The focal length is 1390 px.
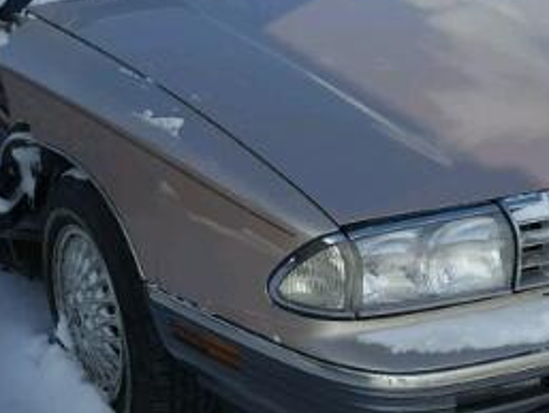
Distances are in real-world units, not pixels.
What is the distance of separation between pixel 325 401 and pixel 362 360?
117mm

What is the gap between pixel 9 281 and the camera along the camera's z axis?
14.7ft

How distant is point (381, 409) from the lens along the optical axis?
9.02 feet

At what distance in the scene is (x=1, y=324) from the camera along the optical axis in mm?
4154

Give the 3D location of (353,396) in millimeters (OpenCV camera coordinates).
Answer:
(155, 371, 2755)

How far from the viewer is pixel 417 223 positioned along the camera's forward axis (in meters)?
2.77

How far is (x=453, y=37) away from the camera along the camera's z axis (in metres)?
3.47

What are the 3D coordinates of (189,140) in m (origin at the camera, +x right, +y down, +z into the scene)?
(-0.18, -0.14, 3.02)

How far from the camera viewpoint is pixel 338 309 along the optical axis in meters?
2.78

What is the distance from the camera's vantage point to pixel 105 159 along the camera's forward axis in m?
3.24

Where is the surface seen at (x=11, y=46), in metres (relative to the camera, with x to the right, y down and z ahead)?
(-0.69, -0.42, 3.68)

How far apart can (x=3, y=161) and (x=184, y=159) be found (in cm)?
97

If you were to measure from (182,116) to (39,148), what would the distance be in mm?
646

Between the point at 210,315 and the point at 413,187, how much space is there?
1.70 feet

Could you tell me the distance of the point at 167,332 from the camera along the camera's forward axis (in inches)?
123

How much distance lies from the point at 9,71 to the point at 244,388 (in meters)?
1.18

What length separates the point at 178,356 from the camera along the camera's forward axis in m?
3.11

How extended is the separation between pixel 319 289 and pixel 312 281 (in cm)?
2
